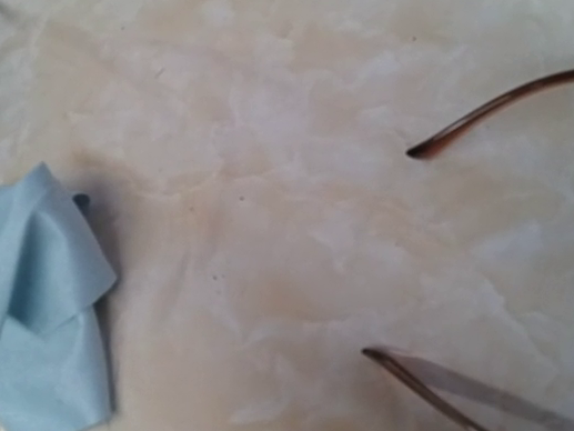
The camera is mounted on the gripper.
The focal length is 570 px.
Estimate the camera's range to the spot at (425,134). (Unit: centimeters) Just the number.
19.7

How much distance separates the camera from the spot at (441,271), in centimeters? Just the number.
17.8

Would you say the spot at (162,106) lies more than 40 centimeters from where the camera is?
Nope

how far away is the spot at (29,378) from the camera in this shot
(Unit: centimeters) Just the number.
18.9

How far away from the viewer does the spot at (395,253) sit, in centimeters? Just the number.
18.3

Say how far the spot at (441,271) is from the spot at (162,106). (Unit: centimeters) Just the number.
12.6

